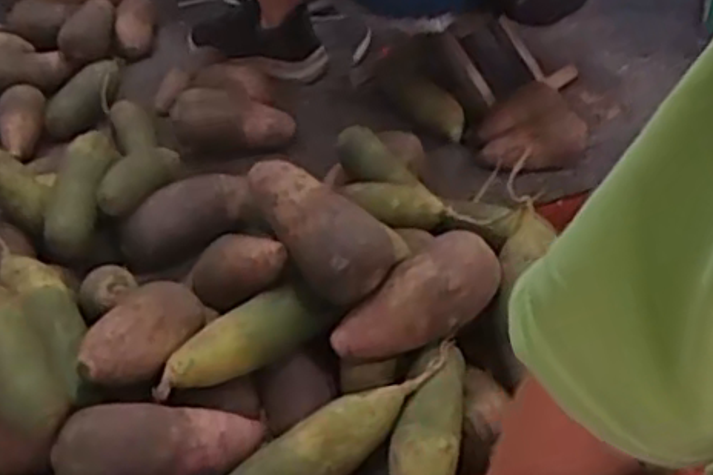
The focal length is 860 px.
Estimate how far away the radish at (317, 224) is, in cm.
77.0
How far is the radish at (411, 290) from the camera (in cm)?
75.8
